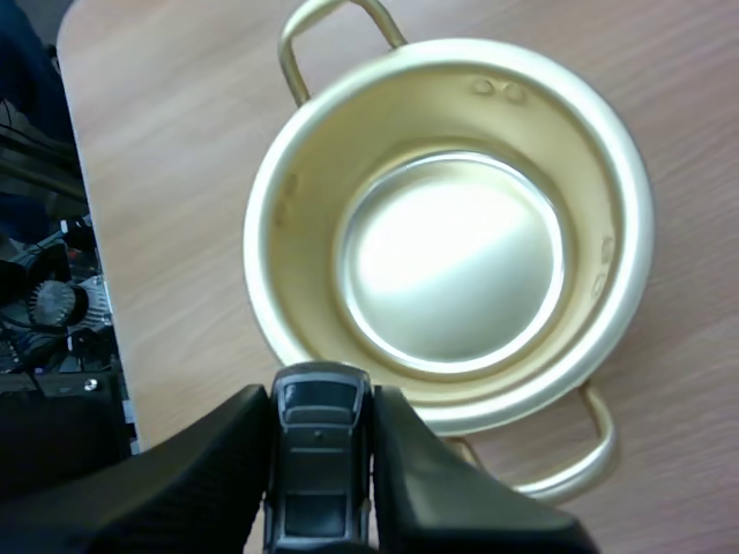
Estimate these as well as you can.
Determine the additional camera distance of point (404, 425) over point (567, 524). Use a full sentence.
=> The camera's distance to point (404, 425) is greater than its distance to point (567, 524) by 3.7 centimetres.
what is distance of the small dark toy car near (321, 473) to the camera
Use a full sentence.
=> The camera depth at the small dark toy car near (321, 473) is 9.8 centimetres.
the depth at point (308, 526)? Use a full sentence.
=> Seen from the camera, point (308, 526) lies at a depth of 9.5 centimetres.
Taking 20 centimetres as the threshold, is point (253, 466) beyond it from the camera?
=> no
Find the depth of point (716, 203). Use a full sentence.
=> Point (716, 203) sits 25.6 centimetres from the camera.
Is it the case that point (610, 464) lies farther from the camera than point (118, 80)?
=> no
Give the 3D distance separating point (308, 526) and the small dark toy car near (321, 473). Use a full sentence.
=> Measured in 3D, the distance from point (308, 526) to the small dark toy car near (321, 473) is 1.1 centimetres.
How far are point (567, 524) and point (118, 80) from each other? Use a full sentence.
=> Taking depth into account, point (567, 524) and point (118, 80) are 47.8 centimetres apart.
